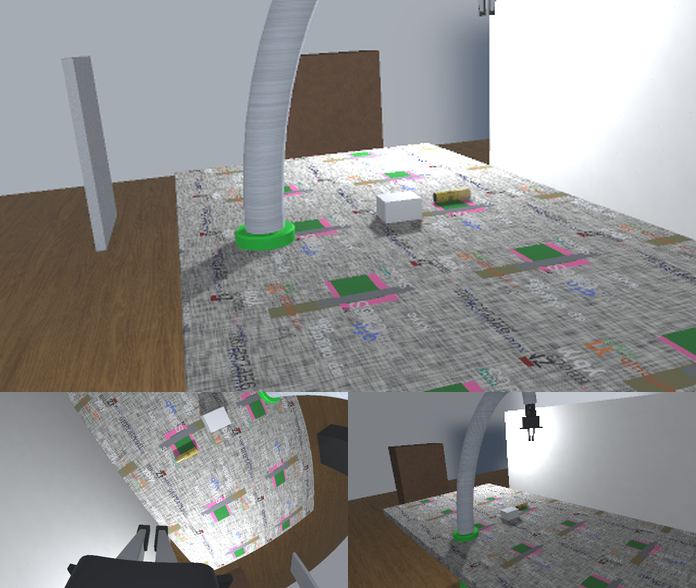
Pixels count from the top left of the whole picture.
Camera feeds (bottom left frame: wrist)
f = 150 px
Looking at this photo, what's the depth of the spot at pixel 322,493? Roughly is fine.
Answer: 141 cm
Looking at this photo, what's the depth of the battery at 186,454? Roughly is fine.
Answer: 39 cm
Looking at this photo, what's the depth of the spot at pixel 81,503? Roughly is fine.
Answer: 46 cm
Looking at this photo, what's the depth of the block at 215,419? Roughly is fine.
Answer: 34 cm
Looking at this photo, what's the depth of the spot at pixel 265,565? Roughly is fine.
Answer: 193 cm
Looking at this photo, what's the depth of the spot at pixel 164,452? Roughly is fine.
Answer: 40 cm
